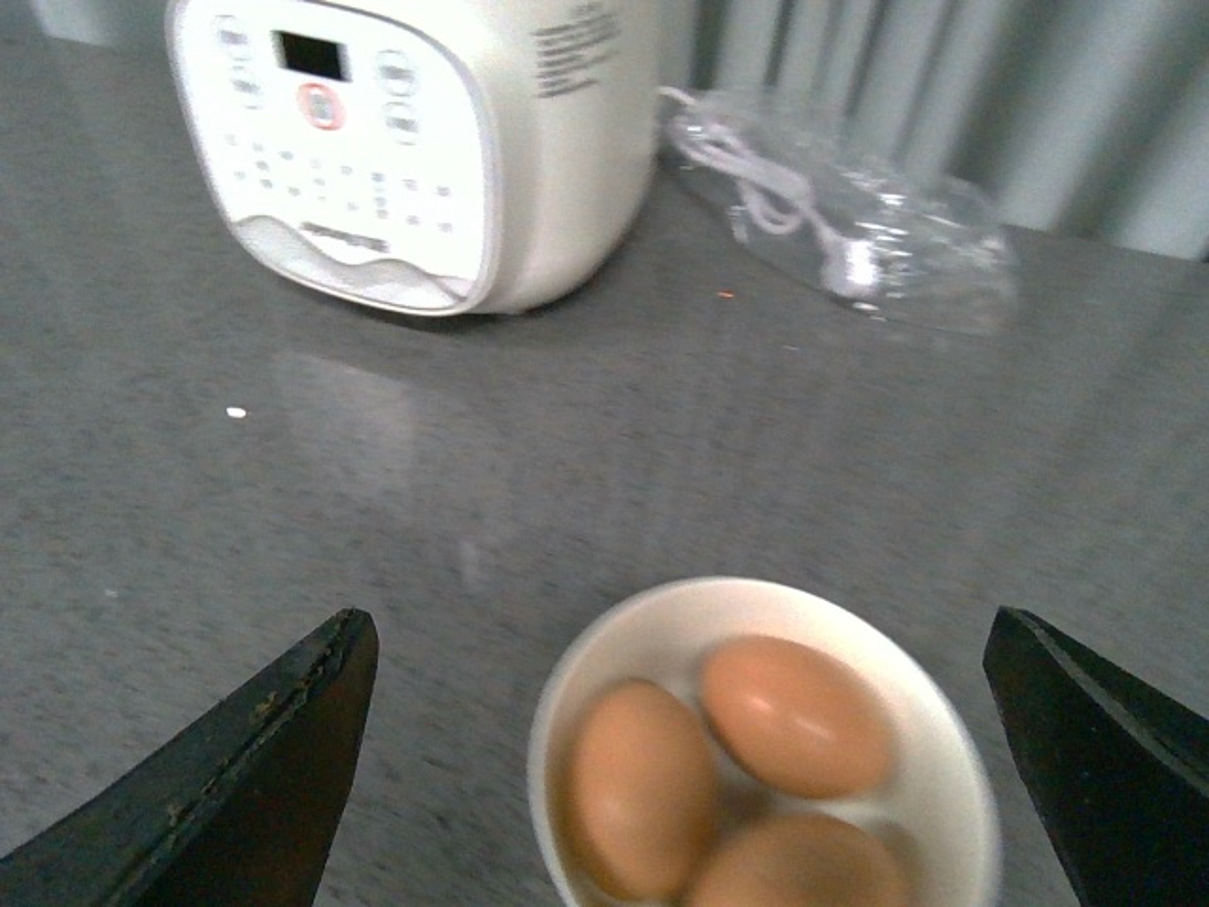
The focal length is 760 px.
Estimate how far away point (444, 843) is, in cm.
21.9
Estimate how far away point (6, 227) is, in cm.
43.7
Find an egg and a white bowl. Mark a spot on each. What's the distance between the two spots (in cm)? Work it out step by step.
Egg: pixel (796, 717), depth ≈ 21.2 cm
White bowl: pixel (934, 813), depth ≈ 20.0 cm
Offset in the image plane ≈ 4.1 cm
Depth offset = 21.2 - 20.0 = 1.2 cm
Straight-line distance = sqrt(offset in the image plane^2 + depth offset^2) = sqrt(4.1^2 + 1.2^2) = 4.3 cm
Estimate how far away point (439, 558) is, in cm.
29.1
